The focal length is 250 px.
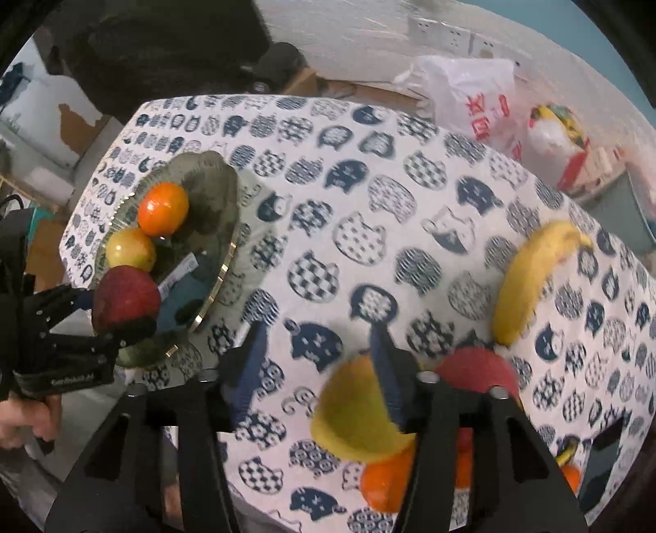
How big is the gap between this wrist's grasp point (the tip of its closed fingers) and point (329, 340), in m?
0.06

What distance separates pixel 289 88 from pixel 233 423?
883 millimetres

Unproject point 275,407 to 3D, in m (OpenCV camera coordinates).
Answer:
(-0.033, 0.112, 0.175)

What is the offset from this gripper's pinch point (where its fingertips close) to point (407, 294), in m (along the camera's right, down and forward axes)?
(0.069, -0.014, 0.060)

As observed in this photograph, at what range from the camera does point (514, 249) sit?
177 millimetres

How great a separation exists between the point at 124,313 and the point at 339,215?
0.19 m

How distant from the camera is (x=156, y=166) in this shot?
339 millimetres

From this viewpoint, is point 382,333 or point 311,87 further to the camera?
point 311,87

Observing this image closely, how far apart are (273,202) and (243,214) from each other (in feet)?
0.12

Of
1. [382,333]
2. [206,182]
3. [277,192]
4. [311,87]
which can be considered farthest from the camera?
[311,87]

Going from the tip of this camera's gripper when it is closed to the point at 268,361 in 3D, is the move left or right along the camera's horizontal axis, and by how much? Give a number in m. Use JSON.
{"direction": "left", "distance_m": 0.038}

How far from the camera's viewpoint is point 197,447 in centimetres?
4.7

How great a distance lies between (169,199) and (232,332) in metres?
0.16

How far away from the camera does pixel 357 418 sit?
12.1cm

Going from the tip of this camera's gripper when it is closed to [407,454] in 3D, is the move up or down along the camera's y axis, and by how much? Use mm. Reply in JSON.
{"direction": "down", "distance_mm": 78}

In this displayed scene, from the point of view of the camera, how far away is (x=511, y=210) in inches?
7.13

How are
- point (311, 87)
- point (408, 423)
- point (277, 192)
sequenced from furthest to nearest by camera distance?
point (311, 87)
point (277, 192)
point (408, 423)

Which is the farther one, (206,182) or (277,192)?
(206,182)

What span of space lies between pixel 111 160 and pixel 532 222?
714 millimetres

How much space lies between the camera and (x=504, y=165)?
18.1 centimetres

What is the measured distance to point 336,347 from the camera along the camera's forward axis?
184 millimetres

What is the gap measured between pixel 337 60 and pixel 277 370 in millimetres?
906

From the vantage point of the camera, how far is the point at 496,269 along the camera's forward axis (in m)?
0.18

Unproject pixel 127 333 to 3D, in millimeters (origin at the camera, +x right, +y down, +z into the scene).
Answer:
(-145, 52, 148)

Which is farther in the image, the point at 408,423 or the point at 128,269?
the point at 128,269

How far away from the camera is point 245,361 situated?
0.09 m

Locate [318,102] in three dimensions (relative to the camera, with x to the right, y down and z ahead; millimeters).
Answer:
(1, -189, 250)
